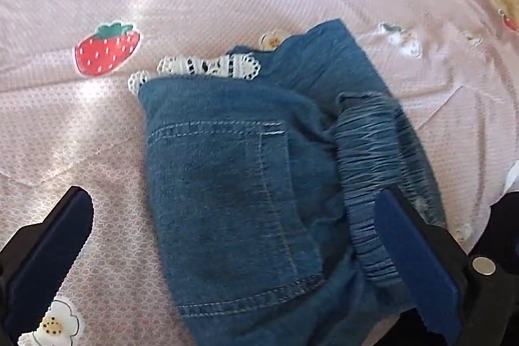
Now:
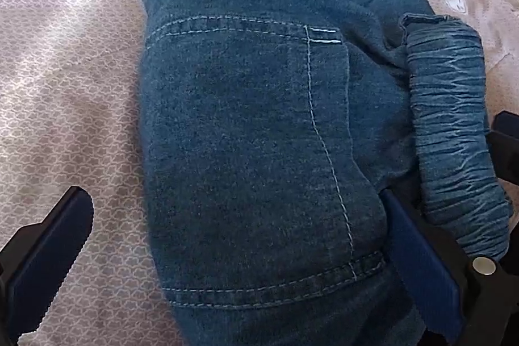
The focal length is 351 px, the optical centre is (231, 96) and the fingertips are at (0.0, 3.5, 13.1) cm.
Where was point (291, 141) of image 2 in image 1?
[250, 207]
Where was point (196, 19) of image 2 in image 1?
[181, 125]
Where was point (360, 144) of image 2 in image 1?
[304, 201]
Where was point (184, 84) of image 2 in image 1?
[178, 175]
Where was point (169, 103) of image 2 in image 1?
[169, 187]
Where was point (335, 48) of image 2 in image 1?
[279, 138]
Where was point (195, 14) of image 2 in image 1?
[180, 121]
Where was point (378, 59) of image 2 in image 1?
[314, 139]
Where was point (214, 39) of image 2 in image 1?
[195, 141]
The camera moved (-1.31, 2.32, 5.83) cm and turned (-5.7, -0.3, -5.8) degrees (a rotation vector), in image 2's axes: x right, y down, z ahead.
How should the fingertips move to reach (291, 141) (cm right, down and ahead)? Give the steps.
Match in image 1: (250, 207)
Lens distortion: small
Corrected for the turn = (250, 207) rotated by (5.7, 0.3, 5.8) degrees = (242, 171)
Parallax in x = 242 − 291 = -49 px
Pixels from centre = 242 − 231 = 11 px
Depth = (focal length × move right − pixels from centre × move ahead) ÷ parallax = (351 × (-1.31) − 11 × 5.83) ÷ (-49) = (-459.81 − 64.13) ÷ (-49) = -523.94 ÷ (-49) = 10.7 cm
Right of the camera = (x − centre x) × depth ÷ focal length = (291 − 231) × 10.7 ÷ 351 = 1.8 cm
Down from the camera = (y − centre y) × depth ÷ focal length = (141 − 96) × 10.7 ÷ 351 = 1.4 cm
From the fingertips = (right, down, depth) − fingertips = (1.8, 1.4, 10.7) − (0.0, 3.5, 13.1) = (1.8, -2.1, -2.4) cm
Between the fingers? no
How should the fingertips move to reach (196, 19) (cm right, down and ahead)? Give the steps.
Match in image 1: (181, 125)
Lens distortion: small
Corrected for the turn = (181, 125) rotated by (5.7, 0.3, 5.8) degrees = (182, 85)
Parallax in y = 85 − 19 = 66 px
Pixels from centre = 85 − 96 = -11 px
Depth = (focal length × move down − pixels from centre × move ahead) ÷ parallax = (351 × 2.32 − (-11) × 5.83) ÷ 66 = (814.32 − (-64.13)) ÷ 66 = 878.45 ÷ 66 = 13.3 cm
Right of the camera = (x − centre x) × depth ÷ focal length = (196 − 231) × 13.3 ÷ 351 = -1.3 cm
Down from the camera = (y − centre y) × depth ÷ focal length = (19 − 96) × 13.3 ÷ 351 = -2.9 cm
From the fingertips = (right, down, depth) − fingertips = (-1.3, -2.9, 13.3) − (0.0, 3.5, 13.1) = (-1.3, -6.4, 0.2) cm
Between the fingers? no
